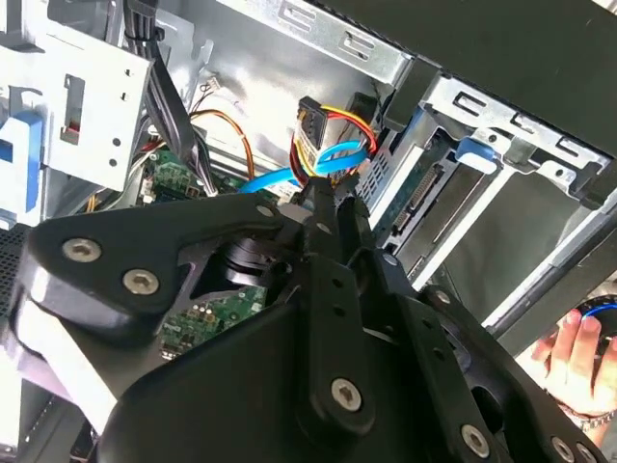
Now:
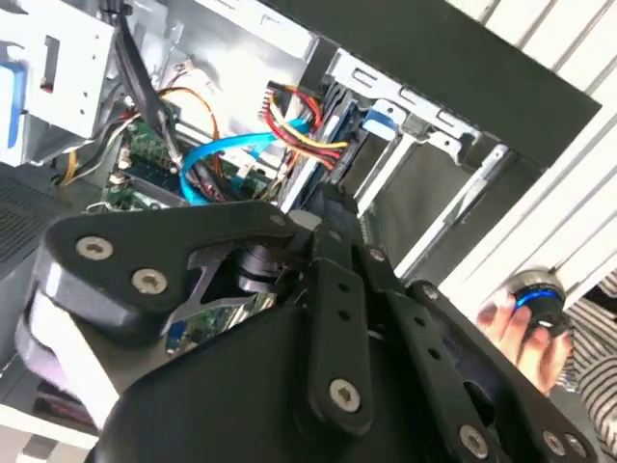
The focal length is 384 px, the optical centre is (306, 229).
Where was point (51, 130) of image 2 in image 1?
[73, 180]
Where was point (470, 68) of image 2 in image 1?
[614, 83]
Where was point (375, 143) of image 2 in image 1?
[469, 177]
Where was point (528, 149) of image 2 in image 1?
out of view
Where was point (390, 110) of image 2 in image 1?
[493, 138]
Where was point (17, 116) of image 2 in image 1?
[36, 172]
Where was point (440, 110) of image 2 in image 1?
[562, 137]
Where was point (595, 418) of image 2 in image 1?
out of view
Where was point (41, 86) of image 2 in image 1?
[63, 135]
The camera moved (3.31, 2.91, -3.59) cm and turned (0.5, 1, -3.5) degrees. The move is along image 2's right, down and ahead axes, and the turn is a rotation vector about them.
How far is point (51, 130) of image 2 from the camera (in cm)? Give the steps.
In image 1: (73, 180)
Lens distortion: small
With the camera's turn undone = (73, 180) rotated by (-0.5, -1, 3.5) degrees = (67, 168)
Disparity in y = 168 − 130 = 38 px
Pixels from centre = 168 − 229 = -61 px
Depth = (focal length × move down − pixels from centre × move ahead) / disparity = (384 × 2.91 − (-61) × (-3.59)) / 38 = (1117.44 − 218.99) / 38 = 898.45 / 38 = 23.6 cm
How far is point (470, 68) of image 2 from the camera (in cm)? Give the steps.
In image 1: (614, 83)
Lens distortion: small
With the camera's turn undone = (614, 83) rotated by (-0.5, -1, 3.5) degrees = (610, 107)
Disparity in x = 610 − 470 = 140 px
Pixels from centre = 610 − 306 = 304 px
Depth = (focal length × move right − pixels from centre × move ahead) / disparity = (384 × 3.31 − 304 × (-3.59)) / 140 = (1271.04 − (-1091.36)) / 140 = 2362.4 / 140 = 16.9 cm
